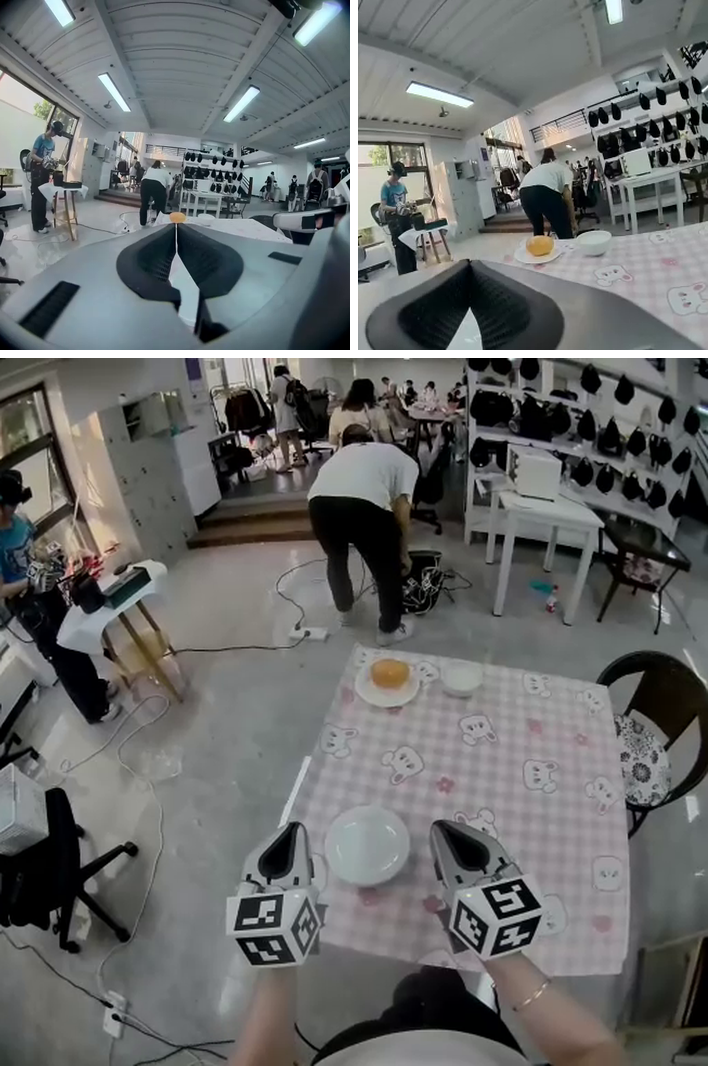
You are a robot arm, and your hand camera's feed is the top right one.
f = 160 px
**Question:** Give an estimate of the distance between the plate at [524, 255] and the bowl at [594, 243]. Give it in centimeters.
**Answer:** About 22.8 cm.

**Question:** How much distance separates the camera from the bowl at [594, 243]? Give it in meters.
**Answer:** About 0.459 m.

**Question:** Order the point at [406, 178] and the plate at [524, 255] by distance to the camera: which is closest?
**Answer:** The plate at [524, 255].

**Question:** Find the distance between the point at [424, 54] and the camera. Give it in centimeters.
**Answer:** About 158.1 cm.

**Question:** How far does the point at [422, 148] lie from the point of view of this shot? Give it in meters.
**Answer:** About 3.459 m.

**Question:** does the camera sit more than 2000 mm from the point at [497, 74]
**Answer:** Yes.

